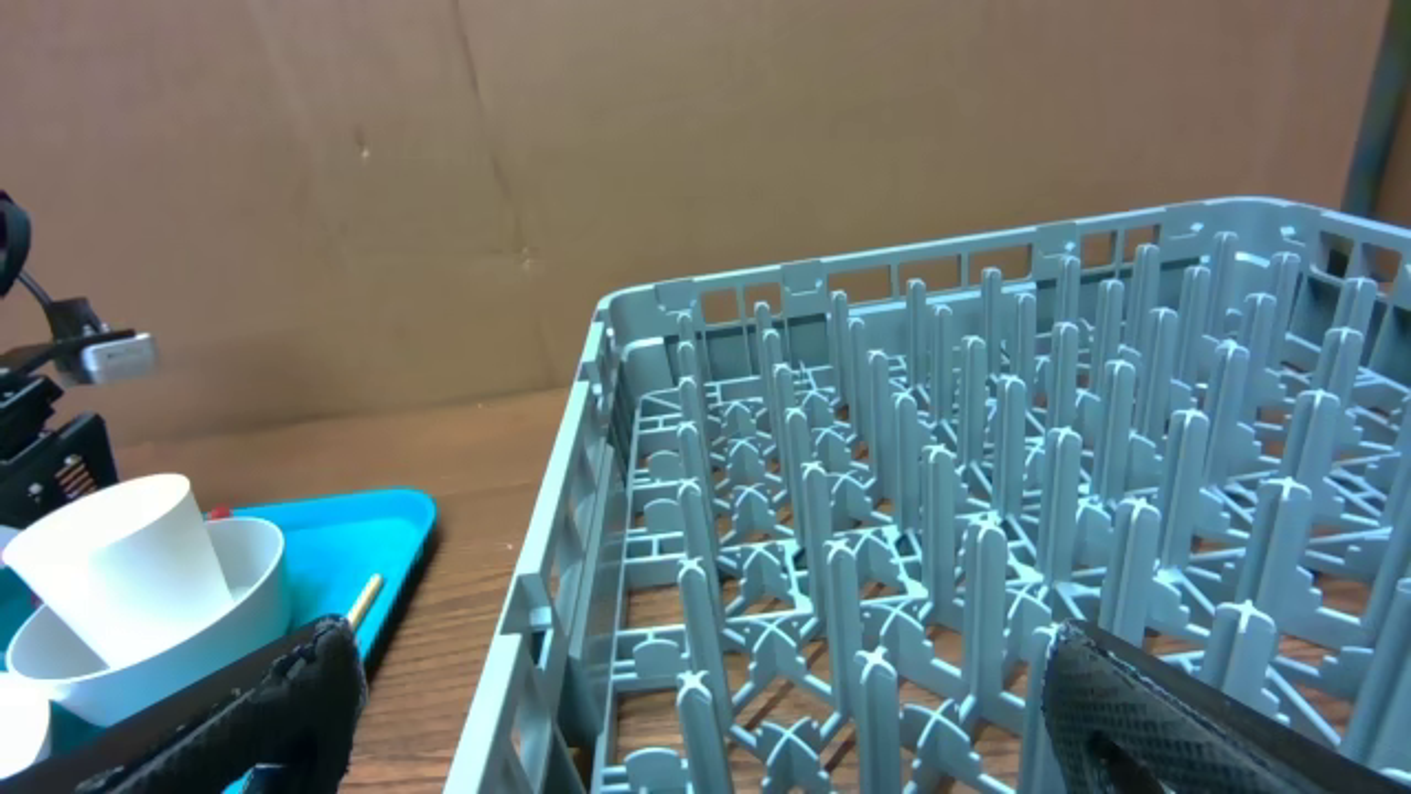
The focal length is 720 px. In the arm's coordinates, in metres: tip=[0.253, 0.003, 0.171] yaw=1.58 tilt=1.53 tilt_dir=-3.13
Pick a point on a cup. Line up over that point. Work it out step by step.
Cup: at (115, 561)
Going straight down, the gripper lands: below the image
Offset right in the image ~ -0.290 m
Offset up in the image ~ 0.190 m
Image right, in the arm's axes = (cos(yaw), sin(yaw)) = (cos(1.58), sin(1.58)) = (-0.009, 1.000)
Image up, in the arm's axes = (-sin(yaw), cos(yaw)) = (-1.000, -0.009)
Move = offset right * image right + offset up * image up = -0.290 * (-0.009, 1.000) + 0.190 * (-1.000, -0.009) = (-0.187, -0.292) m
Target = tip + move = (0.253, 0.003) + (-0.187, -0.292) = (0.066, -0.289) m
Length of the move = sqrt((-0.187)**2 + (-0.292)**2) = 0.347 m
Lined up to begin with (within 0.02 m)? 0.347 >= 0.02, so no
